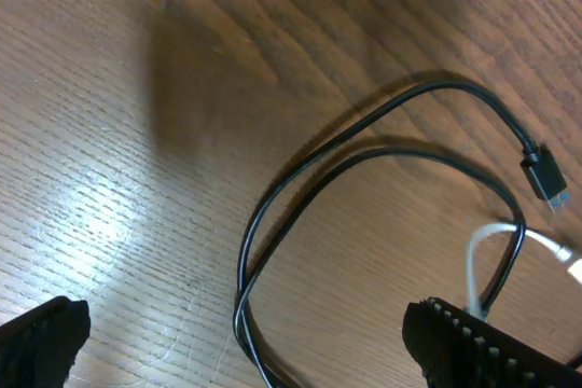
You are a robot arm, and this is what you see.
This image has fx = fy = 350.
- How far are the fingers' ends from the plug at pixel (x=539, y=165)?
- 0.199 meters.
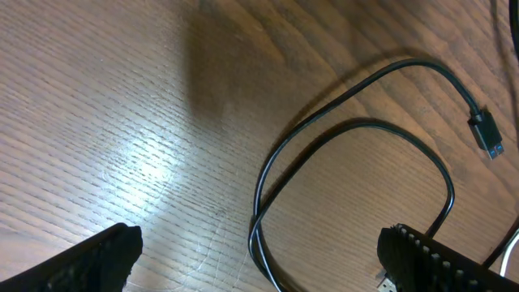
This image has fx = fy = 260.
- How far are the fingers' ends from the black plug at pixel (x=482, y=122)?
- 0.200 meters.
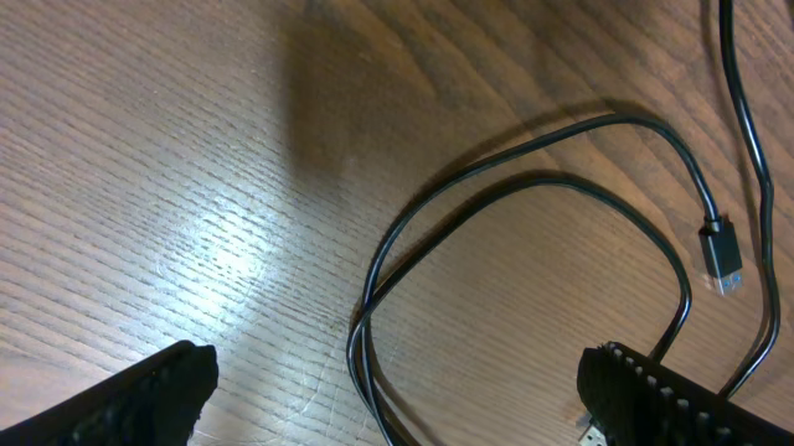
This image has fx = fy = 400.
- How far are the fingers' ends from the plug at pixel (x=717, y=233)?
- 0.194 meters.
